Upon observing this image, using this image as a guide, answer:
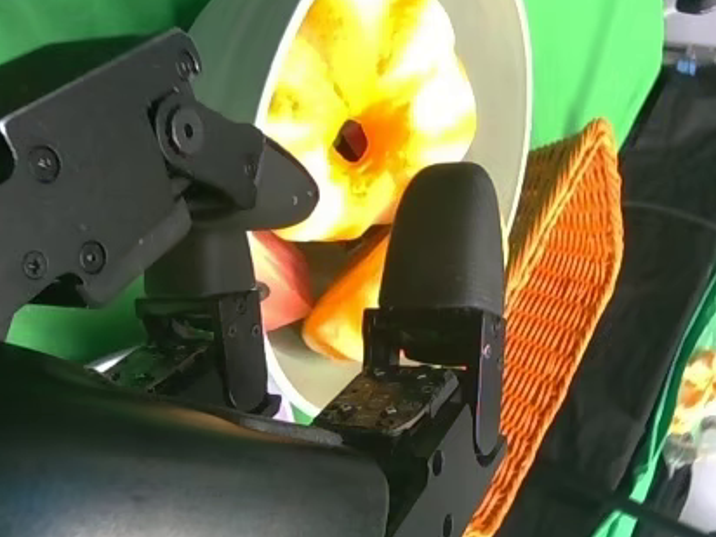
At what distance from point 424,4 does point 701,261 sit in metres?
0.911

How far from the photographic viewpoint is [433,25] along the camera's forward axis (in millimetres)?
258

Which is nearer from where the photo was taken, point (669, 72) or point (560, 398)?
point (560, 398)

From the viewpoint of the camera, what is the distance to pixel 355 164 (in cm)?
27.5

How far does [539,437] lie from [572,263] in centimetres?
15.4

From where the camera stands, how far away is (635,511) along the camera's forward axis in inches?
33.86

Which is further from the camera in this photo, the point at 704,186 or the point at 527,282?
the point at 704,186

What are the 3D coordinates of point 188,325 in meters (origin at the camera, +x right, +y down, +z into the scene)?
(-0.030, 0.010, 0.120)

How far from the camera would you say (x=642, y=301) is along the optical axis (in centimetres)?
102.4

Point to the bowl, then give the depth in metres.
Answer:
[485,6], 0.296 metres

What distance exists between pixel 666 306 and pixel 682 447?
236 millimetres

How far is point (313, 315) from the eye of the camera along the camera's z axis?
0.964 feet

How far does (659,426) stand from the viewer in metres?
0.971

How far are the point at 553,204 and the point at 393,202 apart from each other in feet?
0.576

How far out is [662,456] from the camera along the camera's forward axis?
1.071 meters

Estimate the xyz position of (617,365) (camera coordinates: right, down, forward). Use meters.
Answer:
(0.395, 0.148, 0.998)

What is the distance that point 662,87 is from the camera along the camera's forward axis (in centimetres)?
120.3

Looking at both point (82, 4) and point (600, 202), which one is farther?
point (600, 202)
